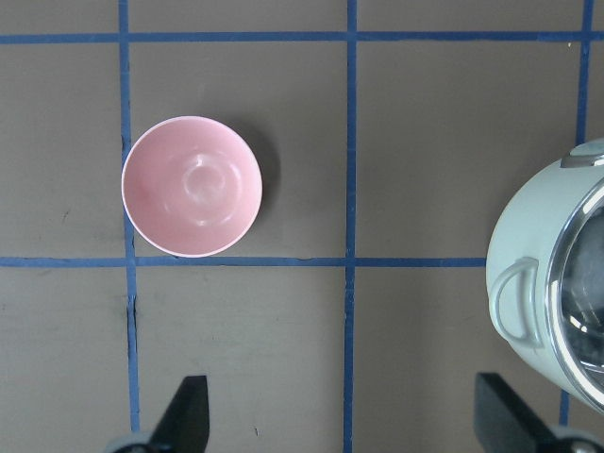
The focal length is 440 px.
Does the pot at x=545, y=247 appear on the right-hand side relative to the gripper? yes
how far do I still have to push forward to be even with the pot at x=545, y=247 around 18.7 centimetres
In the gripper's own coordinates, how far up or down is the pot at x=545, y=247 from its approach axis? up by 2.2 centimetres
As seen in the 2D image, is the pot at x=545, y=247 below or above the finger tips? above
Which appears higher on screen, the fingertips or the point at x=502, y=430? the fingertips
